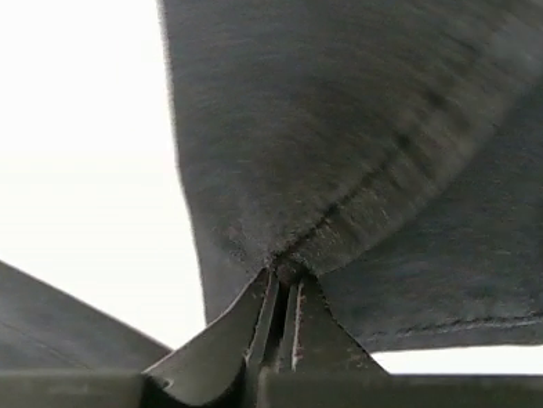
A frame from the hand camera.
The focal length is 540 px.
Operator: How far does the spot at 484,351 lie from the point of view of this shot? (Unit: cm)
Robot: around 18.2 centimeters
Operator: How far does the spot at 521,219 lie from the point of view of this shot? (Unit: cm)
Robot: around 14.2 centimeters
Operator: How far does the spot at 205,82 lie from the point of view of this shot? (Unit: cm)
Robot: around 14.9 centimeters
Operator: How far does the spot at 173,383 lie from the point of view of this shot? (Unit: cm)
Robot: around 7.4 centimeters
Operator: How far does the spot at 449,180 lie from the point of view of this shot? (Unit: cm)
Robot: around 14.0 centimeters
